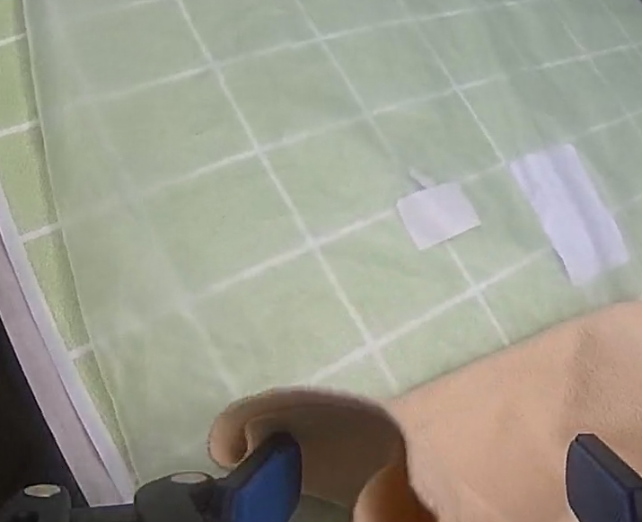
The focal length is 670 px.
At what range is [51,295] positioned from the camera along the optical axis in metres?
0.185

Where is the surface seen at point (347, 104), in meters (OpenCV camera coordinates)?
(0.009, -0.058, 0.245)

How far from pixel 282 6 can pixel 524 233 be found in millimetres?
131

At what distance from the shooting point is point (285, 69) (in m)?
0.242

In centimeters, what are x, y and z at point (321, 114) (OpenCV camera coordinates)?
(-0.1, -5.3, 23.9)

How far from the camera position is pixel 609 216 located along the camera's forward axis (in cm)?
26.9

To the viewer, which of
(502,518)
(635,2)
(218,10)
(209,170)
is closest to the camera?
(502,518)

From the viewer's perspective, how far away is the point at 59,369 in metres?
0.178

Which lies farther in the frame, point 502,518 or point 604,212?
point 604,212

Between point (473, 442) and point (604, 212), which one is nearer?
point (473, 442)

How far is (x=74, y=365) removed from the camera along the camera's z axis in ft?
0.589

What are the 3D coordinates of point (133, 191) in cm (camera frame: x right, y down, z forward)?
(-5.9, -2.2, 20.4)

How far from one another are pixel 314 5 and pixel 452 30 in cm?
6.4

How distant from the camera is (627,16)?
1.118 feet

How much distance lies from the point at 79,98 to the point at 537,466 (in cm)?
19.5

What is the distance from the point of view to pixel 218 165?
21.8cm

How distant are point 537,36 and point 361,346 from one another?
0.188 meters

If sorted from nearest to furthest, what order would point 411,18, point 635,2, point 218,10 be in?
1. point 218,10
2. point 411,18
3. point 635,2

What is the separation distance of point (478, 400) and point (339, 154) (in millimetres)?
97

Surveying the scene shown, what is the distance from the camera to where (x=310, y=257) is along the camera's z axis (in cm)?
21.5

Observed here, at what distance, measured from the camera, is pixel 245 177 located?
21.9 centimetres

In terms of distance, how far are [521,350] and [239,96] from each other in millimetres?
132

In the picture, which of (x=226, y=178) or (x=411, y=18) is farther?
(x=411, y=18)
